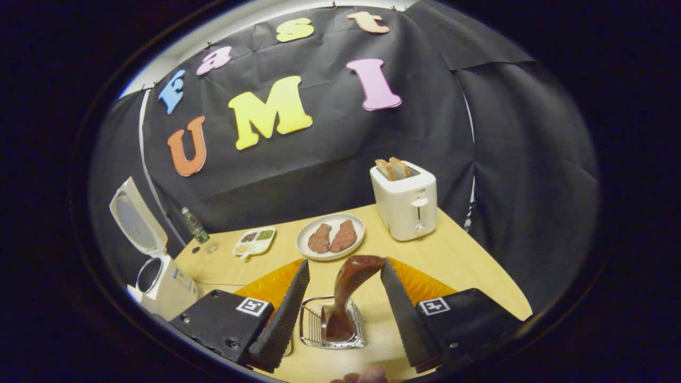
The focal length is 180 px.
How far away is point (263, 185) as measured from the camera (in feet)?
2.284

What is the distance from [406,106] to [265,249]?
817 millimetres

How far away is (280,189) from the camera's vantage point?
70.7cm

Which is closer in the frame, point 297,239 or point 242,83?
point 297,239

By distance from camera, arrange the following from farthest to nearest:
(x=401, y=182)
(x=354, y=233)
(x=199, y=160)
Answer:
(x=199, y=160)
(x=354, y=233)
(x=401, y=182)

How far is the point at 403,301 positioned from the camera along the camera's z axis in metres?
0.078

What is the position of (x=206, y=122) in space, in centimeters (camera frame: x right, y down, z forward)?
(-68.0, -41.2, 57.2)

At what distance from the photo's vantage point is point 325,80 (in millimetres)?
578

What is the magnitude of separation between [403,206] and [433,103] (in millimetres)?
629

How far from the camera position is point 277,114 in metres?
0.622

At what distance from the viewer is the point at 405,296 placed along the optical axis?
3.17 inches

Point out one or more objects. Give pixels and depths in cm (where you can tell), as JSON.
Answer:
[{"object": "plate", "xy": [330, 252], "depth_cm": 40.7}, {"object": "wire chopstick holder", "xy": [311, 327]}, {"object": "small bottle", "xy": [194, 226]}, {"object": "divided dish", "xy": [254, 240], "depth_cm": 53.2}, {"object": "brown wooden spoon", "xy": [348, 290]}, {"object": "open cooker", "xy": [162, 284]}]

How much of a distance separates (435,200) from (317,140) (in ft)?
1.672

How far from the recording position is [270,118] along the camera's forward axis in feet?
2.051

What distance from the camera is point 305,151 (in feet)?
2.189

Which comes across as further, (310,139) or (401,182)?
(310,139)

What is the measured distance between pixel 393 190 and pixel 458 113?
0.681 m

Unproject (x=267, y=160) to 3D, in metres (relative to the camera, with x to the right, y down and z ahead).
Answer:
(-0.320, -0.165, 0.670)
